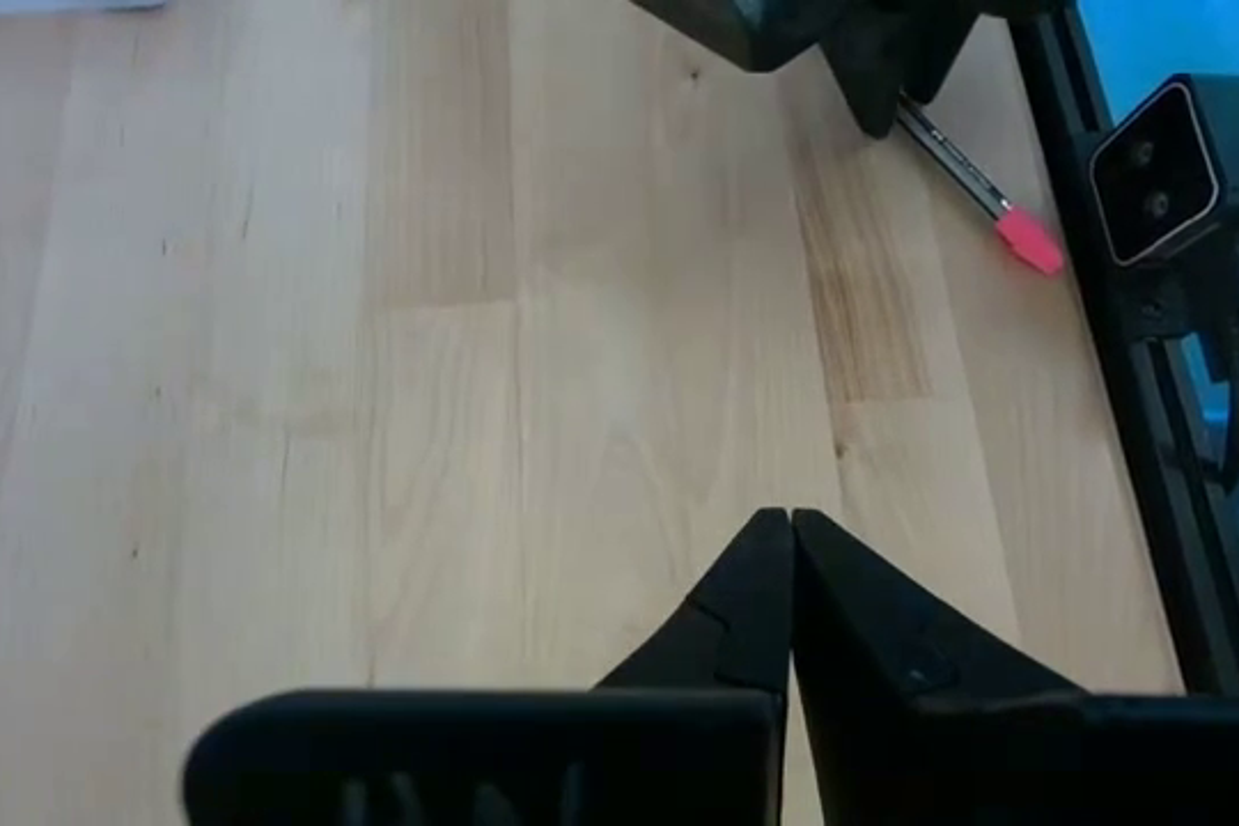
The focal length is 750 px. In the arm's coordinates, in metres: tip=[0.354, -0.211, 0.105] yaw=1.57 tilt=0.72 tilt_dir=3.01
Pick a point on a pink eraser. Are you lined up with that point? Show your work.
Pink eraser: pixel (1022, 230)
Going straight down, the gripper lands at: (715, 622)
Offset right in the picture: about 0.104 m
Offset up in the picture: about 0.131 m
Picture right, in the arm's axes = (cos(yaw), sin(yaw)) = (cos(1.57), sin(1.57)) = (0.001, 1.000)
Picture up, in the arm's axes = (-sin(yaw), cos(yaw)) = (-1.000, 0.001)
Move = offset right * picture right + offset up * picture up = 0.104 * (0.001, 1.000) + 0.131 * (-1.000, 0.001) = (-0.131, 0.104) m
Goal = tip + move = (0.354, -0.211) + (-0.131, 0.104) = (0.223, -0.107) m
Distance to move = sqrt((-0.131)^2 + 0.104^2) = 0.167 m
Lined up (within 0.02 m)? 0.167 >= 0.02, so no
